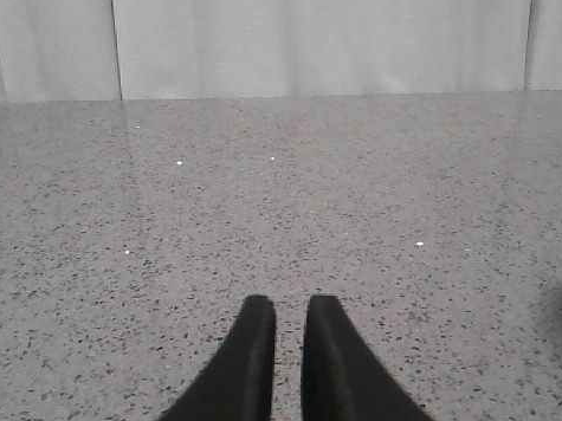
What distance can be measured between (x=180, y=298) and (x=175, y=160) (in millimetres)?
188

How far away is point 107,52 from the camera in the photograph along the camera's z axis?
0.593 meters

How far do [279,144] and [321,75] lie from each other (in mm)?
178

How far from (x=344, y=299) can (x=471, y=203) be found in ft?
0.454

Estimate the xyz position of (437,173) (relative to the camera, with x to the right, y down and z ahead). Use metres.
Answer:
(0.114, -0.027, 0.423)

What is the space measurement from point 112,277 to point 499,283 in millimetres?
197

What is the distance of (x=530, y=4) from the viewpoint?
58.9 cm

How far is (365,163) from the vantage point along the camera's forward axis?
44.2cm

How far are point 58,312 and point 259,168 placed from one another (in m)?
0.196

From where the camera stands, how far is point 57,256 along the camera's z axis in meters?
0.329

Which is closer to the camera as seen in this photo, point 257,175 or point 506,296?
point 506,296

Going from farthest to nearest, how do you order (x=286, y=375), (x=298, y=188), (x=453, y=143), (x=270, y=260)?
1. (x=453, y=143)
2. (x=298, y=188)
3. (x=270, y=260)
4. (x=286, y=375)

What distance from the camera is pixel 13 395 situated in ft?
0.769

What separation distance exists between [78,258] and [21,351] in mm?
76

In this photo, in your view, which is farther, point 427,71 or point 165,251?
point 427,71

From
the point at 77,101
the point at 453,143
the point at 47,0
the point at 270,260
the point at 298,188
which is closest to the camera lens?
the point at 270,260

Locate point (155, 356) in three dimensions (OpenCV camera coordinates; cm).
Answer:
(-5.3, 6.1, 25.2)

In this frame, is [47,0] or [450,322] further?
[47,0]

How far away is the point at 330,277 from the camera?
0.991 ft

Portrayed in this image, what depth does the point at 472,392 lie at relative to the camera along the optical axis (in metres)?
0.229

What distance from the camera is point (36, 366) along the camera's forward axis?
24.9 centimetres

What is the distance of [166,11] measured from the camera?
57.2 cm

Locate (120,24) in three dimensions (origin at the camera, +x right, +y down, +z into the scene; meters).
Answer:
(-0.161, -0.187, 0.579)
